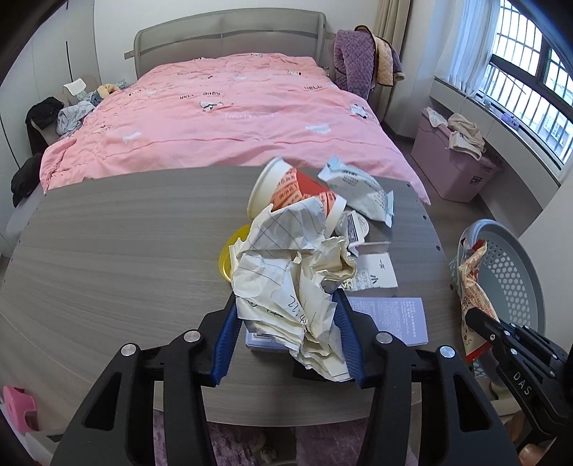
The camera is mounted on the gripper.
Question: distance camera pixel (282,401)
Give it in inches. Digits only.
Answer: 5.7

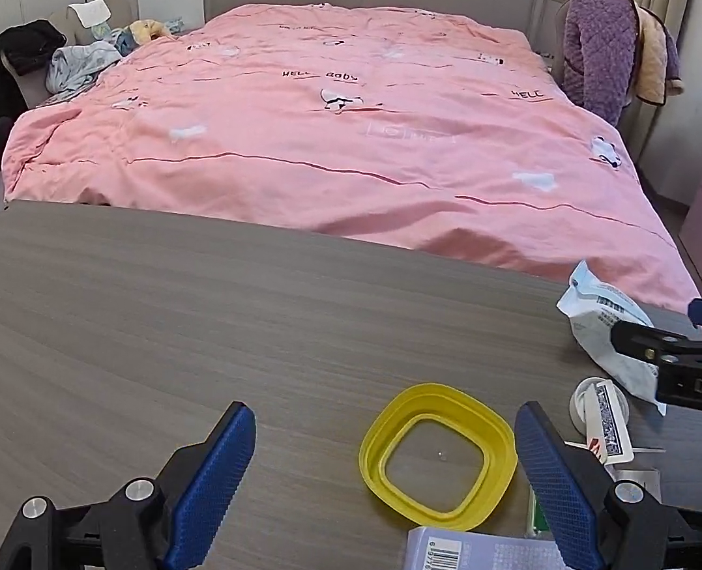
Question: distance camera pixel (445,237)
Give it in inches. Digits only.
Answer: 17.9

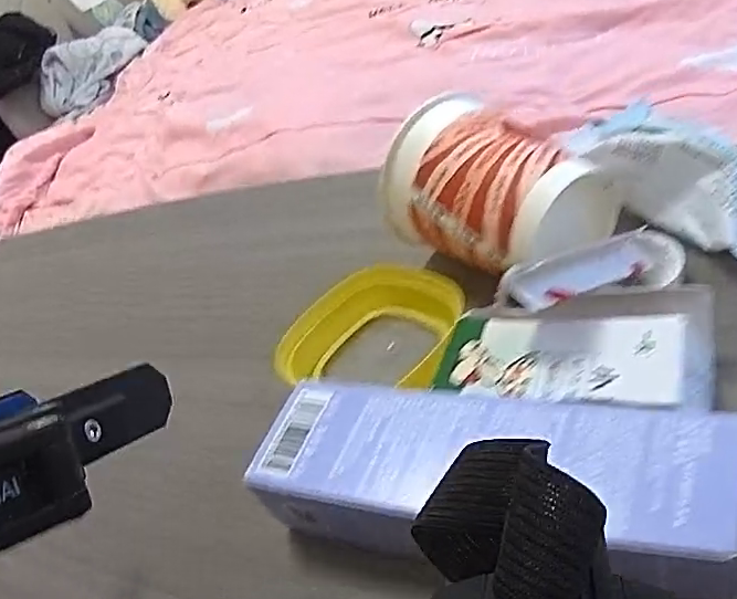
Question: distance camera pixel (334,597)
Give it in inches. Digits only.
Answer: 7.9

